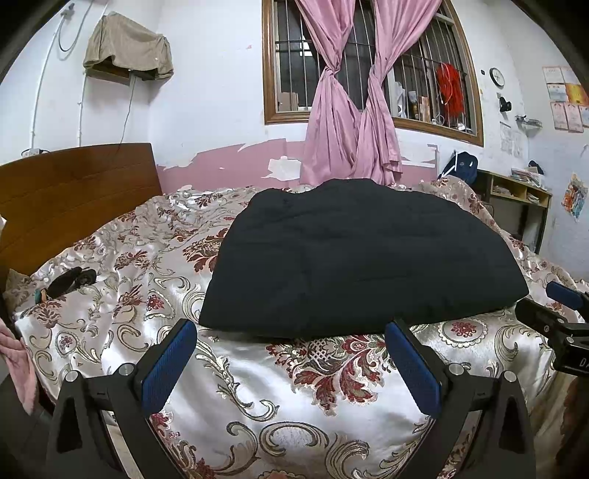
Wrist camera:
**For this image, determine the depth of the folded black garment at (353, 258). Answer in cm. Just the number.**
27.1

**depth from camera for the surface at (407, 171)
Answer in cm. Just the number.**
139.2

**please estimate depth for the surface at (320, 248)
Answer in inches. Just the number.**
11.4

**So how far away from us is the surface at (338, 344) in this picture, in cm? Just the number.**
26.6

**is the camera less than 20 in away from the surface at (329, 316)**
Yes.

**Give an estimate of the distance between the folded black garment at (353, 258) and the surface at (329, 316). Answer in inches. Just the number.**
3.0

